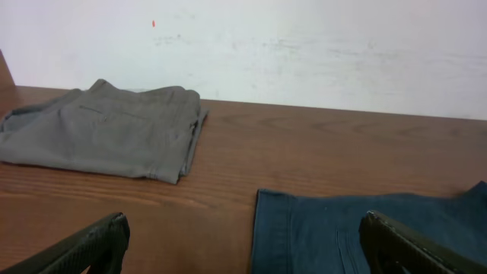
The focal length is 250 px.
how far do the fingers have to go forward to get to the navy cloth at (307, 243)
12.9 centimeters
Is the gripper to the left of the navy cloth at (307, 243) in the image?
yes
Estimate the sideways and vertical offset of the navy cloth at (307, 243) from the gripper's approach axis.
7.1 centimeters to the right / 16.0 centimeters down
